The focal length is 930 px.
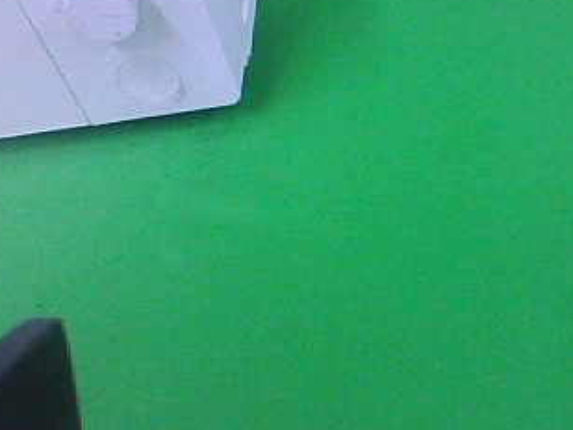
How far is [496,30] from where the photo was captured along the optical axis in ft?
1.772

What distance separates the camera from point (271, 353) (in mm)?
433

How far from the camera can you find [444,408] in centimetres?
39.8

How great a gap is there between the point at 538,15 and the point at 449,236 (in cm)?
17.2

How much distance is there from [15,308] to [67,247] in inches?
1.60

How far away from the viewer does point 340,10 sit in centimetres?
58.1

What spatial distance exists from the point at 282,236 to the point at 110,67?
0.136 m

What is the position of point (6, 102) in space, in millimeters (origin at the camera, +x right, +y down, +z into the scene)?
(-159, -64, 533)

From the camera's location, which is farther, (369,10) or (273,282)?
(369,10)

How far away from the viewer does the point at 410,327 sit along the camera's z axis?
42.6 centimetres

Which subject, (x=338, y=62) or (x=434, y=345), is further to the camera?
(x=338, y=62)

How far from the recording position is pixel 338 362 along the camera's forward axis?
1.388 ft

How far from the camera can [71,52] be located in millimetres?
501

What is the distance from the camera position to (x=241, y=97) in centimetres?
54.8

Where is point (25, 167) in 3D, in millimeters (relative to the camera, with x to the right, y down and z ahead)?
(-152, -28, 548)

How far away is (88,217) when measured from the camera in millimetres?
513

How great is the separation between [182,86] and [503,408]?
0.246m

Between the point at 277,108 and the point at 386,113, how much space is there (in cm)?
6.5

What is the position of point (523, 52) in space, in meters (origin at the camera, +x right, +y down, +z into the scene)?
(0.137, -0.094, 0.525)
